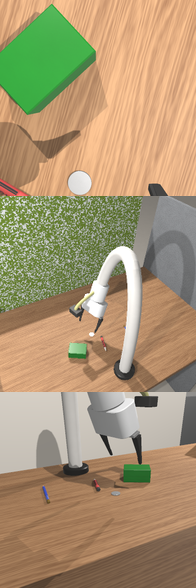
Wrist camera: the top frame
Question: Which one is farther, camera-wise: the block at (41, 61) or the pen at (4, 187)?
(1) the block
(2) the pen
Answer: 2

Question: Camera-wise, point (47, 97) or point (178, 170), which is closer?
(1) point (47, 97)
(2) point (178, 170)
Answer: 1

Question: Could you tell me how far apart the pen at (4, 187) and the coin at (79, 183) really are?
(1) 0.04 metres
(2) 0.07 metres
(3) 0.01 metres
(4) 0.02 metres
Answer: 2

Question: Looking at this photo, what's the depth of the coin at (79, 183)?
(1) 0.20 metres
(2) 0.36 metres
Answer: 1

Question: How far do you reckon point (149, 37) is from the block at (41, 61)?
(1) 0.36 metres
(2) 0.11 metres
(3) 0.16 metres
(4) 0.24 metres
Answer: 2

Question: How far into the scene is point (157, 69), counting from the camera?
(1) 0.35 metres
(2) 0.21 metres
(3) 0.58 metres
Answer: 2

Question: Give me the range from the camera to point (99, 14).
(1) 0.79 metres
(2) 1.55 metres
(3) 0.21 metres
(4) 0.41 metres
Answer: 3

